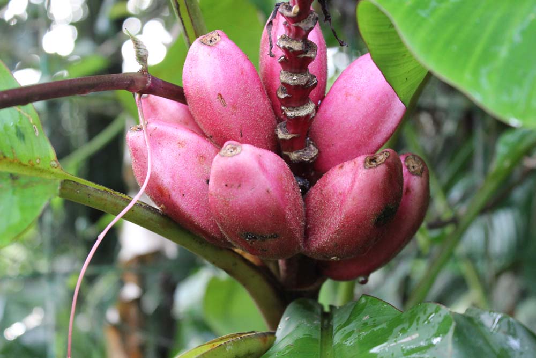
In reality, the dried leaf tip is 0.005 meters wide.
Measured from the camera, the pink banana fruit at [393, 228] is 0.347 meters away.
